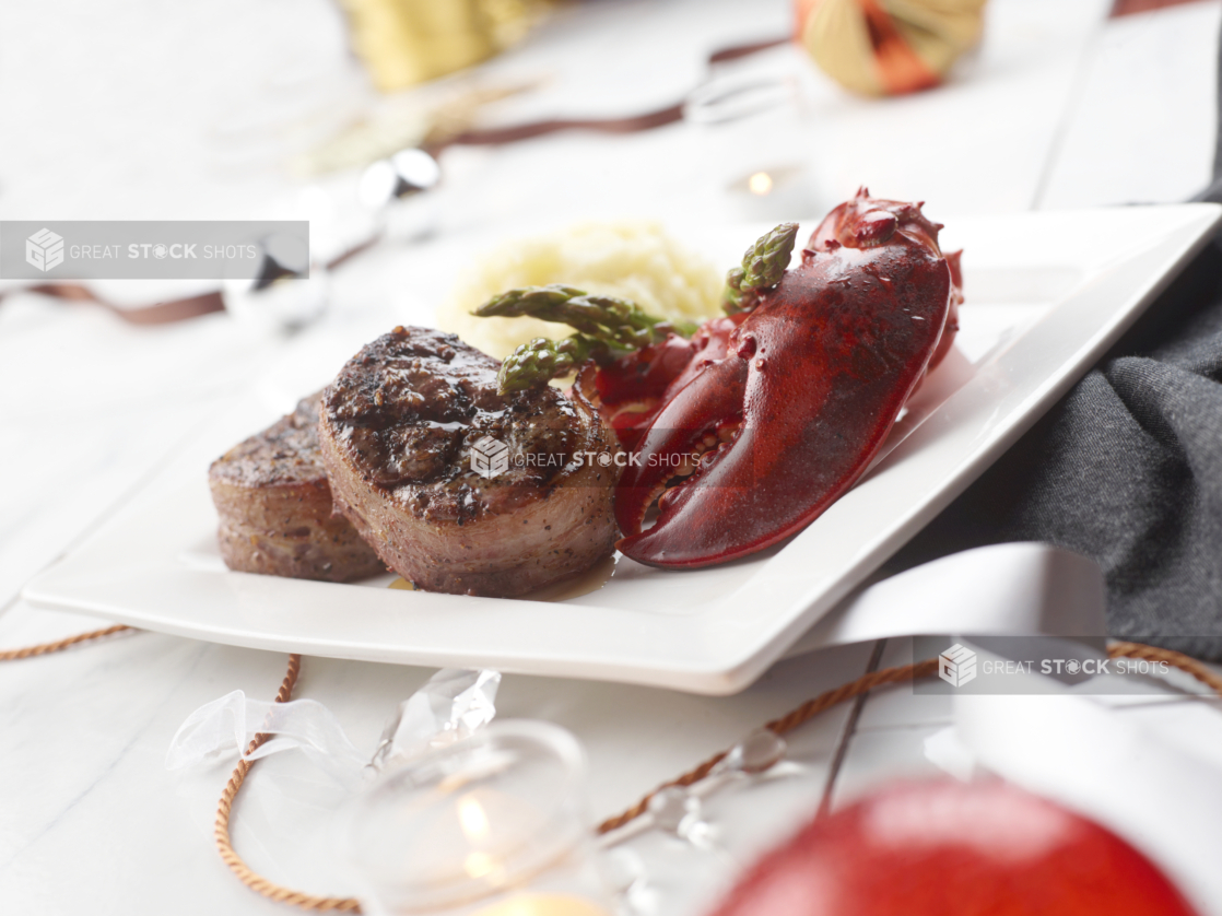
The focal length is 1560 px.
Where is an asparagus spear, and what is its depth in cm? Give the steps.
Pixel: (579, 315)
Edge pixels: (472, 313), (692, 323)
Span in pixels = sqrt((692 - 472)^2 + (323 - 313)^2) = 220 px
Real span ≈ 5.9 cm
Depth = focal length * real span / span in pixels = 1560 * 5.9 / 220 = 41.8 cm
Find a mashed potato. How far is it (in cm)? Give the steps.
Pixel: (589, 271)
Edge pixels: (437, 310), (721, 271)
Span in pixels = sqrt((721 - 437)^2 + (310 - 271)^2) = 287 px
Real span ≈ 9.0 cm
Depth = focal length * real span / span in pixels = 1560 * 9.0 / 287 = 48.9 cm
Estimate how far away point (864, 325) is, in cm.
36.2
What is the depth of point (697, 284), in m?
0.50
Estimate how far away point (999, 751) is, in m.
0.30
